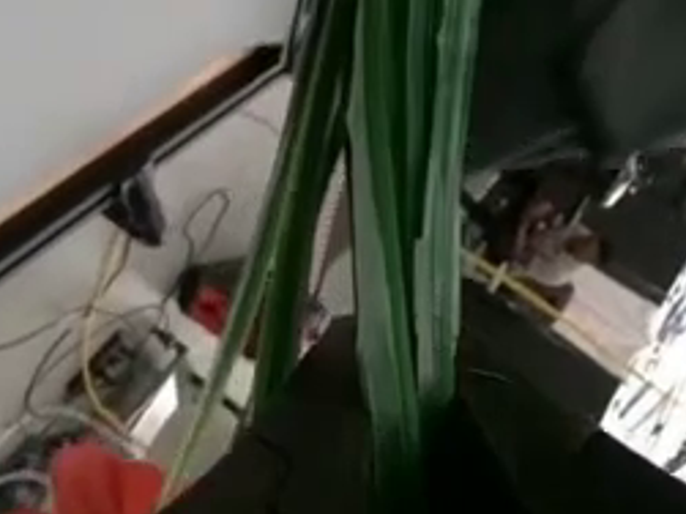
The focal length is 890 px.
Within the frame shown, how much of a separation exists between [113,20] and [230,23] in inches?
5.12

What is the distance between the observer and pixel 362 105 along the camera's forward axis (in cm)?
9.0

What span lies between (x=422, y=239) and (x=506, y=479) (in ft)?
0.094

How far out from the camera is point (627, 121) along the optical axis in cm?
8.6

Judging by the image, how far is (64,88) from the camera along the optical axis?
0.453 metres

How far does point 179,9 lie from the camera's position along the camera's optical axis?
0.509m

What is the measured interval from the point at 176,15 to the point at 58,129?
10.0 cm

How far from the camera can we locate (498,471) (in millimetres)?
72

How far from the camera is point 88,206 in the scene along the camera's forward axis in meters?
0.519

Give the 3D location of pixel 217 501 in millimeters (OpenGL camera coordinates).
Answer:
(-9, -17, -63)

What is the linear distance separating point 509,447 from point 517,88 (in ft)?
0.222

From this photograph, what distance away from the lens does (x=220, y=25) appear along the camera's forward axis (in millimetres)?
565

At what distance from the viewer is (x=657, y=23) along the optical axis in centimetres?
8.6

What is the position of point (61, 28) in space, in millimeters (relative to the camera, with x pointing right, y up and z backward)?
(-139, 112, -422)

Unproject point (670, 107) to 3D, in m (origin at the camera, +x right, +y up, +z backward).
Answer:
(0.032, 0.015, -0.088)

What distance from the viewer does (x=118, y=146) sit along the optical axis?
0.541 metres

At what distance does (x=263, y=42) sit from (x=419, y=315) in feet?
1.889
